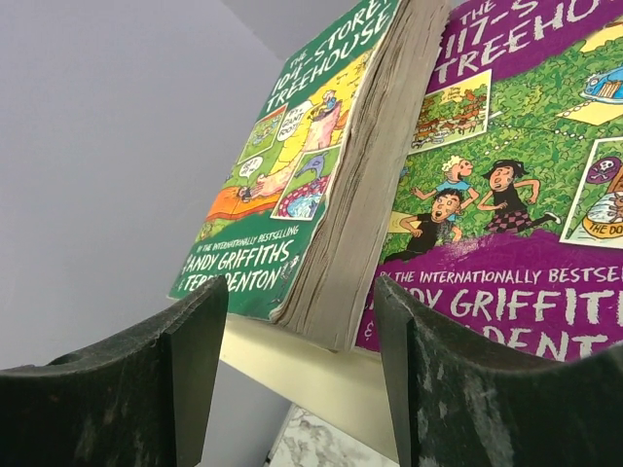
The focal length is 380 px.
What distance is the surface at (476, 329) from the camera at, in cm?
About 11.8 cm
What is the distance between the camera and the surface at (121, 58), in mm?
About 522 mm
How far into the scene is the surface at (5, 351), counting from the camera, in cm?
About 46.6 cm
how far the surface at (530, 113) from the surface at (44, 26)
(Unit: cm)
About 56.6 cm
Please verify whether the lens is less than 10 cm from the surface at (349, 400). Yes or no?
No
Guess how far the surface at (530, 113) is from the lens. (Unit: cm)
About 14.4 cm
